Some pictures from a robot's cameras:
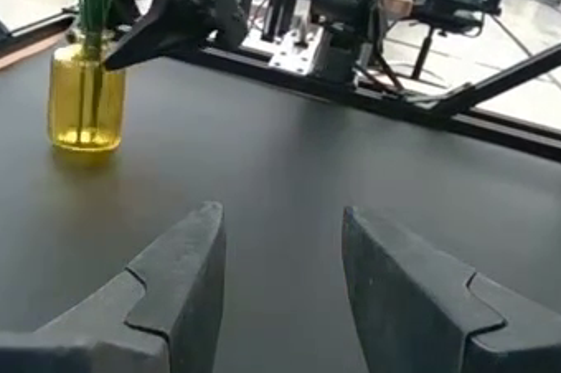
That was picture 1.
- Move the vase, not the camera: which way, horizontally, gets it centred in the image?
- right
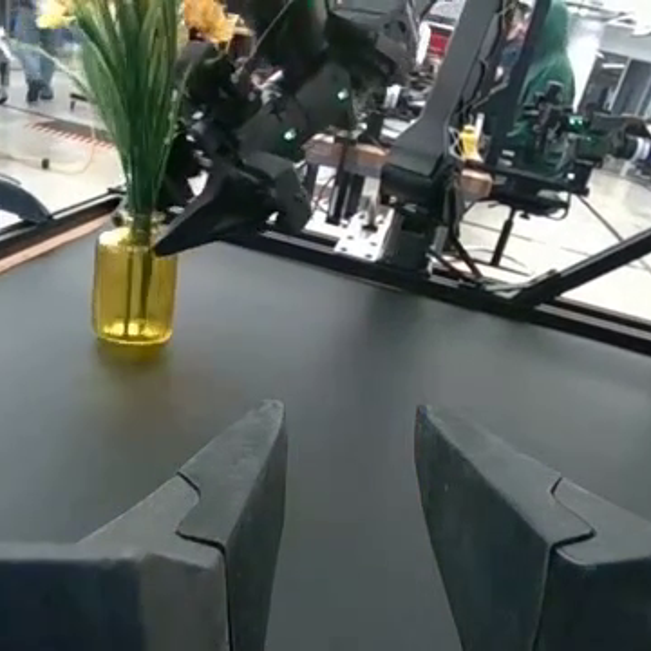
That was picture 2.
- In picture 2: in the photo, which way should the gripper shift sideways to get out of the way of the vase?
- right
